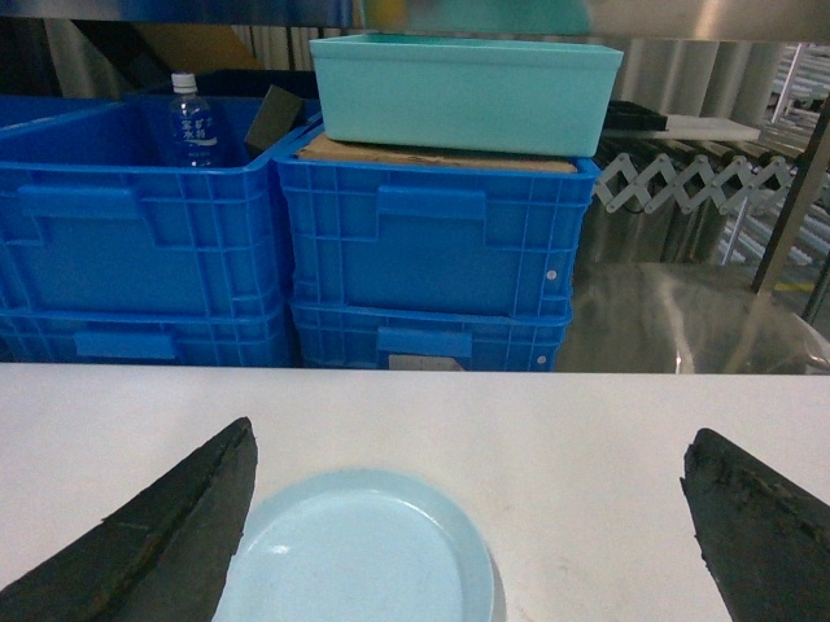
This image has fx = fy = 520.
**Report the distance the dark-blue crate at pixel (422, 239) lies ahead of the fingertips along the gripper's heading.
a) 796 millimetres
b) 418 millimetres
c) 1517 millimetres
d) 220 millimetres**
b

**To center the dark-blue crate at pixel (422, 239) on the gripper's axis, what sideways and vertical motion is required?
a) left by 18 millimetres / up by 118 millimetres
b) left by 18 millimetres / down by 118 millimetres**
b

